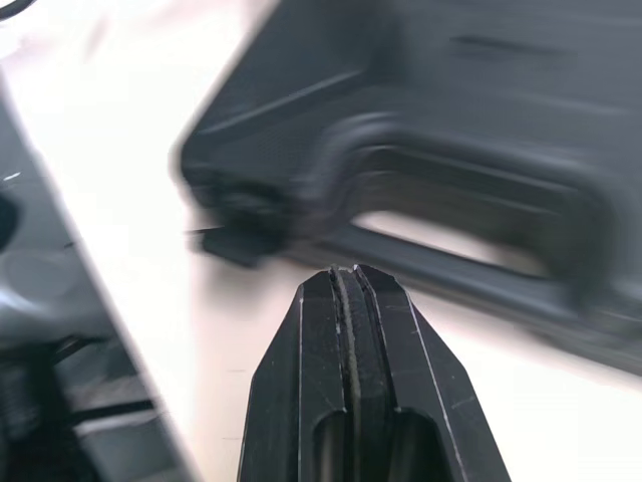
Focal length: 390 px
From the surface at (199, 245), how far is the surface at (370, 464)? (Unit: inches)
5.1
Give me the depth of the surface at (498, 340). (Unit: inches)
6.2
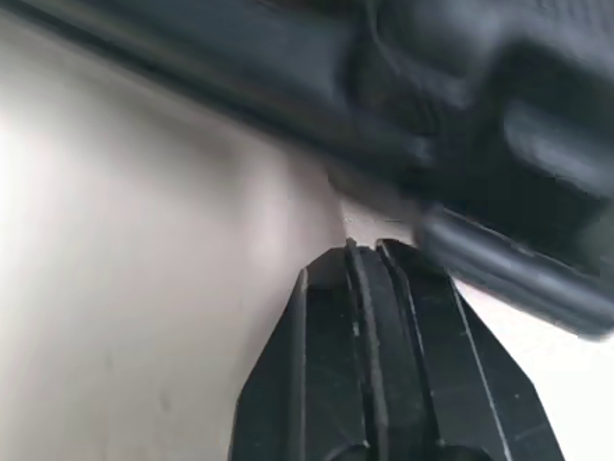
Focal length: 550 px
From the surface at (468, 397), how far is the surface at (237, 194)? (Unit: inches)
2.2
Give me the depth of the surface at (556, 270). (Unit: inches)
2.8
